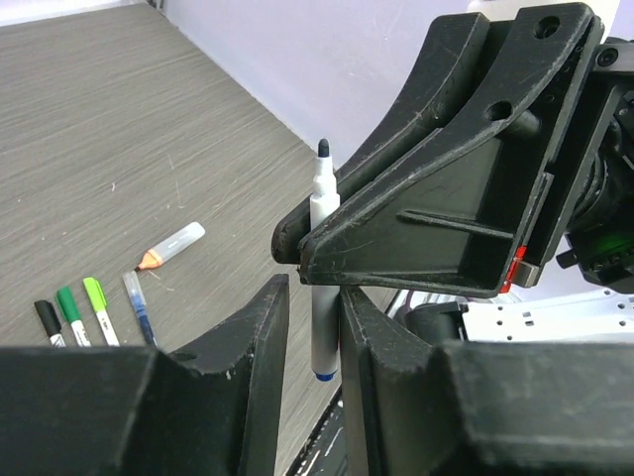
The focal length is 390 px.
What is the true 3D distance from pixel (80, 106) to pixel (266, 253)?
33.9 centimeters
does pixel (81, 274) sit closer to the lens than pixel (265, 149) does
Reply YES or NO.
YES
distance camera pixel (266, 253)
56.0 centimeters
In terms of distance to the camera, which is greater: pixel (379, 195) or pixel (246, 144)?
pixel (246, 144)
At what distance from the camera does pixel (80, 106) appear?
55.1 centimeters
